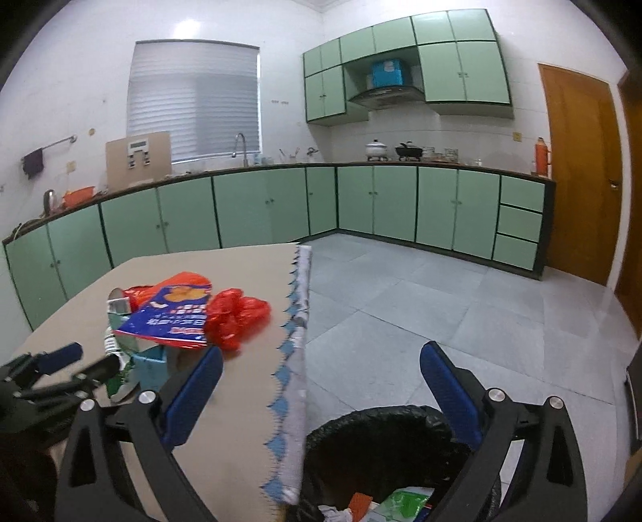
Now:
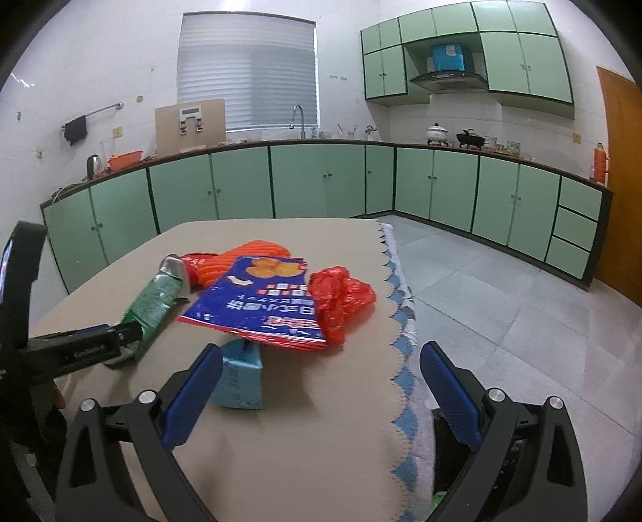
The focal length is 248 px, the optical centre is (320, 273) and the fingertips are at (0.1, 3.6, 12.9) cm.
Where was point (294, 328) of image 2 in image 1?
[186, 334]
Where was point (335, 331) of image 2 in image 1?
[228, 338]
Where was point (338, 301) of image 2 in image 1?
[230, 316]
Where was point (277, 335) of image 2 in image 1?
[173, 339]
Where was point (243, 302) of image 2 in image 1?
[158, 320]
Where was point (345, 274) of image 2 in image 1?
[239, 294]
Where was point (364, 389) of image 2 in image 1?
[250, 382]
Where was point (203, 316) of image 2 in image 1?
[130, 329]
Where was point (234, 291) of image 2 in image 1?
[154, 312]
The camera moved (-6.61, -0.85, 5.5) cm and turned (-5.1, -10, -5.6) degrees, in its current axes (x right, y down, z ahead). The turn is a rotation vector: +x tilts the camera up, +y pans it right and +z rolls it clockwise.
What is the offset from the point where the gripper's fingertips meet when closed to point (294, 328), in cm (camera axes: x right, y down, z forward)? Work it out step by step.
Same point in image 1: (186, 334)
Lens distortion: too large to triangulate
Estimated depth: about 14.5 cm
Right of the camera = (x - centre x) * depth / focal length = (294 - 320) * 14.5 / 248 = -1.5 cm
Down from the camera = (y - centre y) * depth / focal length = (328 - 273) * 14.5 / 248 = 3.2 cm
Offset = (right, down, depth) - fingertips = (-1.5, 3.2, 14.5) - (0.1, 3.6, 12.9) = (-1.6, -0.4, 1.6) cm
Is that point where the fingertips would close? no
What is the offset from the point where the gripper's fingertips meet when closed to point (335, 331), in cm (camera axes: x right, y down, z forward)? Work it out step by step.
Same point in image 1: (228, 338)
Lens distortion: too large to triangulate
Estimated depth: about 19.1 cm
Right of the camera = (x - centre x) * depth / focal length = (335 - 320) * 19.1 / 248 = 1.2 cm
Down from the camera = (y - centre y) * depth / focal length = (331 - 273) * 19.1 / 248 = 4.5 cm
Offset = (right, down, depth) - fingertips = (1.2, 4.5, 19.1) - (0.1, 3.6, 12.9) = (1.1, 0.9, 6.2) cm
Is that point where the fingertips would close? no
